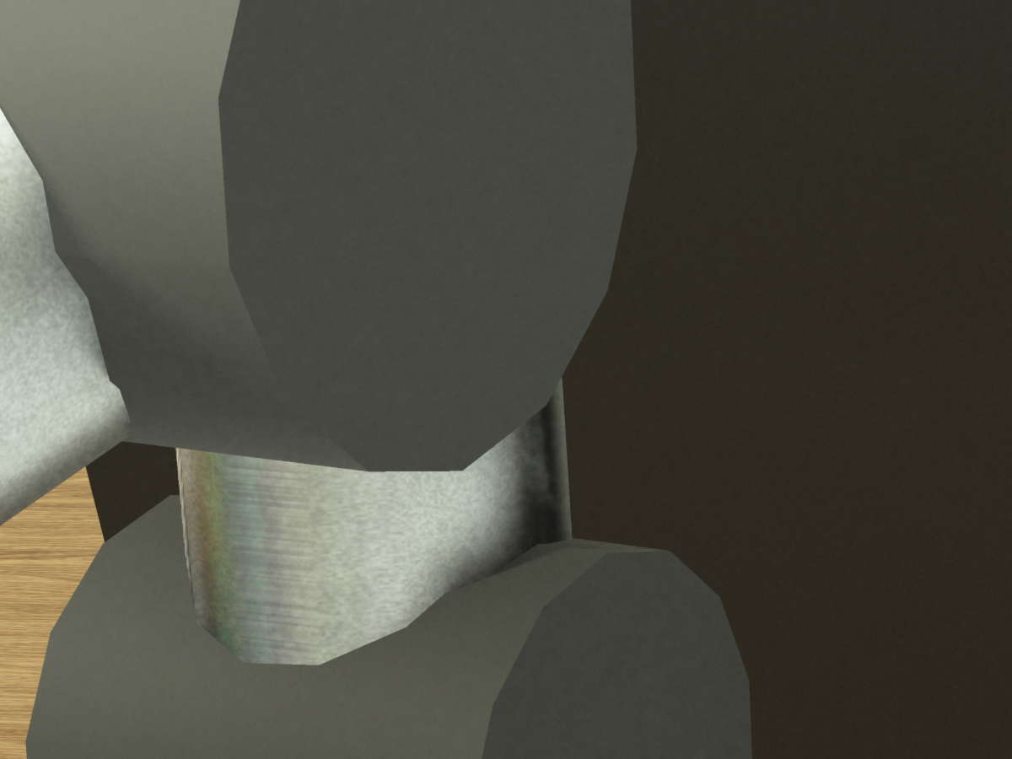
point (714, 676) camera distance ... 842 millimeters
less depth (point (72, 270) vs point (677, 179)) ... Point (72, 270)
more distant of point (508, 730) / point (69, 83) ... Point (508, 730)
